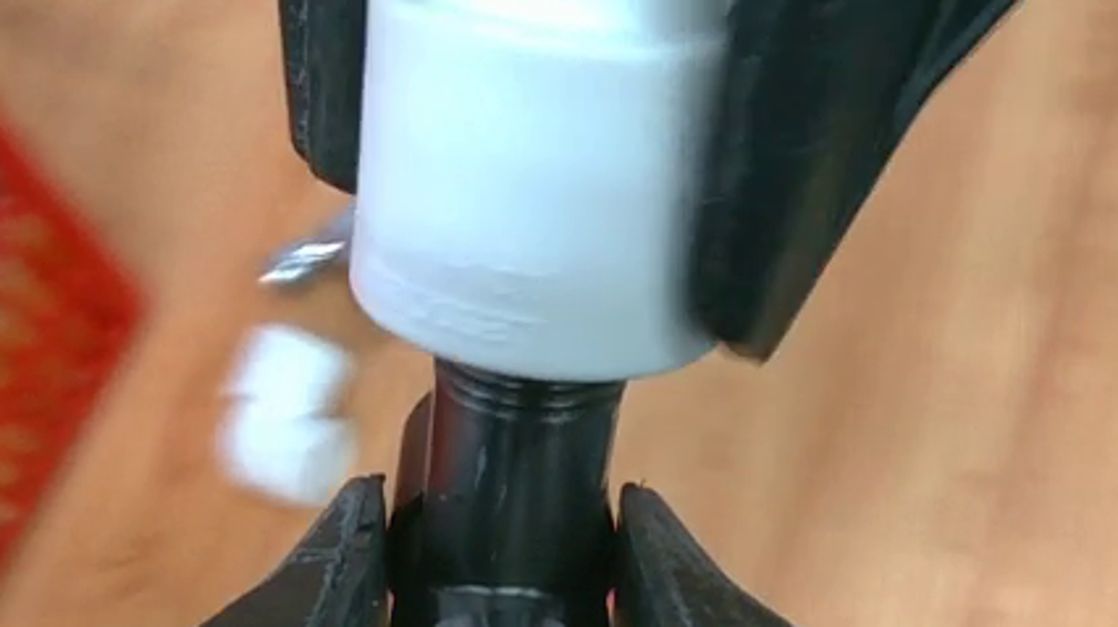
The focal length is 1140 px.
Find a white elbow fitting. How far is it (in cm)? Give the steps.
Position in the image: (547, 45)
Edge pixels: (367, 21), (719, 64)
Size in the image = sqrt((719 - 367)^2 + (64 - 21)^2) = 355 px
Physical size ≈ 2.8 cm
Depth = focal length * physical size / size in the image = 1140 * 2.8 / 355 = 9.0 cm
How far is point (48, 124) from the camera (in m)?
0.517
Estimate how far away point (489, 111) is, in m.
0.086
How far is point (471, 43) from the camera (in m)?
0.085
